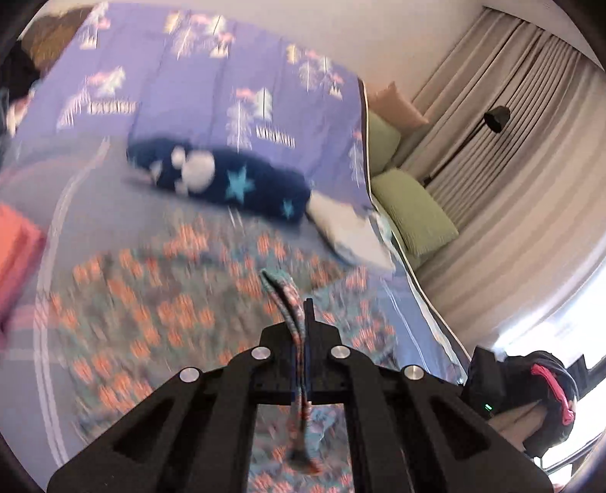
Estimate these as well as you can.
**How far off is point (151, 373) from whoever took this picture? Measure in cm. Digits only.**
16.9

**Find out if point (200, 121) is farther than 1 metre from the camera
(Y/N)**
N.

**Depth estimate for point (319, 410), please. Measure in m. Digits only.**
0.231

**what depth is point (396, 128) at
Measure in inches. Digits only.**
50.0

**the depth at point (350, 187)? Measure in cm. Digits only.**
100.4

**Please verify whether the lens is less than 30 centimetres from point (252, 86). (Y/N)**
N.

